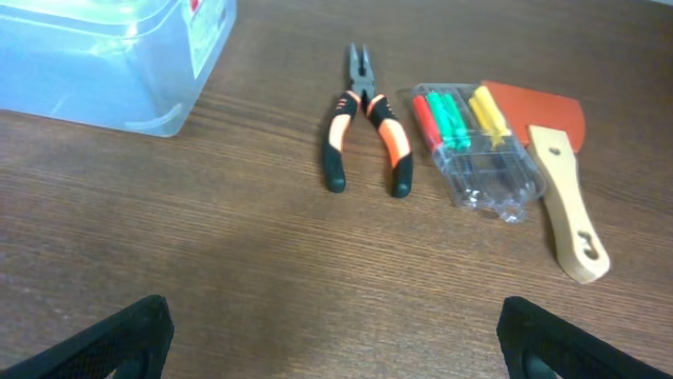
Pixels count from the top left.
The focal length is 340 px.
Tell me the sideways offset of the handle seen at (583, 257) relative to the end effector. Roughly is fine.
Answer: Just about 0.16 m to the right.
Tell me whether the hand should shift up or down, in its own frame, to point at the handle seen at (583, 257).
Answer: You'd move down.
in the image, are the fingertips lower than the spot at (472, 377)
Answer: No.
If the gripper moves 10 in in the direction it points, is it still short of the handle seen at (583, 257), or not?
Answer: no
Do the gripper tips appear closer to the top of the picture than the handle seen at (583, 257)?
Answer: No.
